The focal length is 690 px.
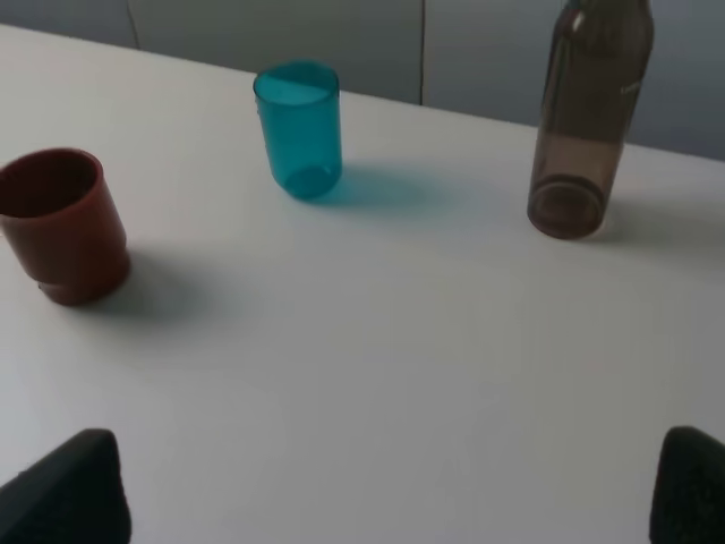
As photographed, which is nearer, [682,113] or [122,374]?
[122,374]

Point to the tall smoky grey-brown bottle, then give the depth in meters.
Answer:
(586,124), 0.422 meters

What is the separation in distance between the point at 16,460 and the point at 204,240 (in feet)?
0.601

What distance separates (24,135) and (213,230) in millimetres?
217

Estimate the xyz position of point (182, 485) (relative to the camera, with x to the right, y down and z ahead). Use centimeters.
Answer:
(-9.3, 10.9, 35.7)

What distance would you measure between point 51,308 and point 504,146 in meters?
0.353

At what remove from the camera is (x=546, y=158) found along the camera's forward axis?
0.452 metres

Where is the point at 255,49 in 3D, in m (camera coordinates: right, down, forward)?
(-0.126, -0.258, 0.797)

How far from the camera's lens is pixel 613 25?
0.373 m

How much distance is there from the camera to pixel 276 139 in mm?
490

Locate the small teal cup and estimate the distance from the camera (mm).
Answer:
[300, 129], 479 mm

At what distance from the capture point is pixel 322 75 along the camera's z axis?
1.626 feet

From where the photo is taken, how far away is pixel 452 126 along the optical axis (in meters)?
0.578

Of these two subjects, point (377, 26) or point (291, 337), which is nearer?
point (291, 337)

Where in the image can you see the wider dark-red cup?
(60, 224)

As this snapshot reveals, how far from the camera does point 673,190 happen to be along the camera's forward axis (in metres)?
0.506

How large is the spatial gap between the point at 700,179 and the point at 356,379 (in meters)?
0.307

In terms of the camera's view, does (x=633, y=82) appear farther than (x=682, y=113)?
No

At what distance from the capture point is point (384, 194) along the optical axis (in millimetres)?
518

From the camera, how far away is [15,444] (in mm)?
378
